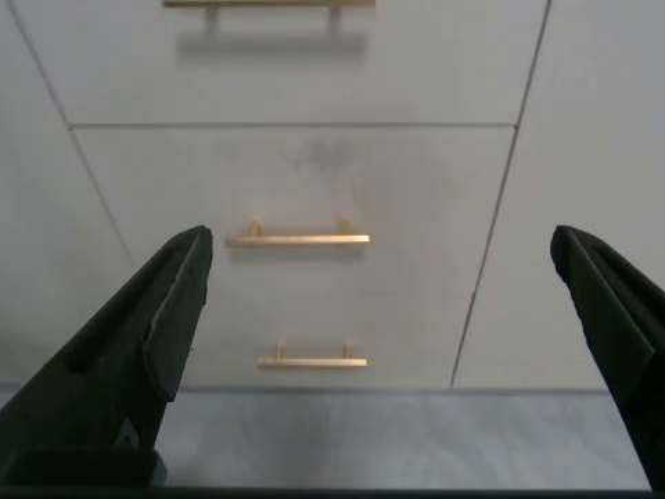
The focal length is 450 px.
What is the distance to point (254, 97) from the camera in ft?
1.248

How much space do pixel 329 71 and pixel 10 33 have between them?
0.799ft

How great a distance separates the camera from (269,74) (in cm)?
36.6

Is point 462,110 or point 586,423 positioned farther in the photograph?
point 586,423

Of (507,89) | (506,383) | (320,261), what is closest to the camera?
(507,89)

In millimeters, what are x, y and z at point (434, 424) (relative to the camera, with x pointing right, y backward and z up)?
(165, -719, -283)

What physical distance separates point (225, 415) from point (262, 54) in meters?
0.614

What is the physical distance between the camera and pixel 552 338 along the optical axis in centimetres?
62.1

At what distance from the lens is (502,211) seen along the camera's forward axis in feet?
1.507

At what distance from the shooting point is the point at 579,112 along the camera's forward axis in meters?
0.380

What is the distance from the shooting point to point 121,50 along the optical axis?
1.167 ft

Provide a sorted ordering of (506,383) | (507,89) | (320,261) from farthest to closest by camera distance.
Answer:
(506,383) > (320,261) > (507,89)

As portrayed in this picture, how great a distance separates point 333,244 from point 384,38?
0.204 m

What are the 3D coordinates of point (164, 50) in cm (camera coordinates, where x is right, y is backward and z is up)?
(-13.0, -35.4, 15.5)

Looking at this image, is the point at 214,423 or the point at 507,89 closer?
the point at 507,89

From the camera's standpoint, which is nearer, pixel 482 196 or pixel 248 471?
pixel 482 196

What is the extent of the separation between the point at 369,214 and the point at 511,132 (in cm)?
15.7

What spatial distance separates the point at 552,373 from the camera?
2.262ft

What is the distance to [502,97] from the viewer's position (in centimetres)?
37.3

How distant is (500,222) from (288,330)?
310 mm

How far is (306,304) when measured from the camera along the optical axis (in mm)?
575

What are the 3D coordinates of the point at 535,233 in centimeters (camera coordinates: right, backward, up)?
(22.1, -48.0, 1.7)

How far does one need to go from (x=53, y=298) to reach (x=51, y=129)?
0.269 m
